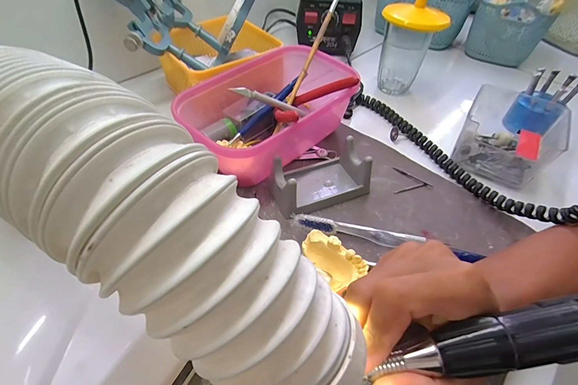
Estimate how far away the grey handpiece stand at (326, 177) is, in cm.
31.0
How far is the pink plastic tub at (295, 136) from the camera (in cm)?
34.6
